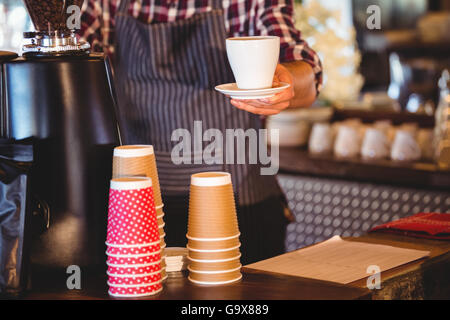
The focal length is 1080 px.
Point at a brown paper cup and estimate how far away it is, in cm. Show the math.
Position in the image: (212, 206)
Edge pixels: (210, 172), (213, 237)
Size in pixels = √((213 − 210)² + (237 − 172)²) = 65 px
Actual size ≈ 9.8 cm
Depth = focal length × actual size / size in pixels = 1080 × 9.8 / 65 = 162.8 cm
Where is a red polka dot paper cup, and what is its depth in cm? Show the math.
Position in the image: (131, 212)
Edge pixels: (131, 177), (132, 245)
Size in pixels = √((132 − 131)² + (245 − 177)²) = 68 px
Actual size ≈ 9.9 cm
Depth = focal length × actual size / size in pixels = 1080 × 9.9 / 68 = 157.2 cm
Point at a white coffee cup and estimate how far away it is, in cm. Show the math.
Position in the image: (253, 60)
Edge pixels: (252, 37), (255, 88)
Size in pixels = √((255 − 252)² + (88 − 37)²) = 51 px
Actual size ≈ 8.7 cm
Depth = focal length × actual size / size in pixels = 1080 × 8.7 / 51 = 184.2 cm
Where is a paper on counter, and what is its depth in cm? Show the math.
Position in the image: (338, 260)
Edge pixels: (246, 266), (428, 254)
Size in pixels = √((428 − 246)² + (266 − 254)²) = 182 px
Actual size ≈ 31.2 cm
Depth = focal length × actual size / size in pixels = 1080 × 31.2 / 182 = 185.1 cm
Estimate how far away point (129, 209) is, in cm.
157.1
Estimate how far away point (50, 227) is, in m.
1.67
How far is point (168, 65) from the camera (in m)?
2.29
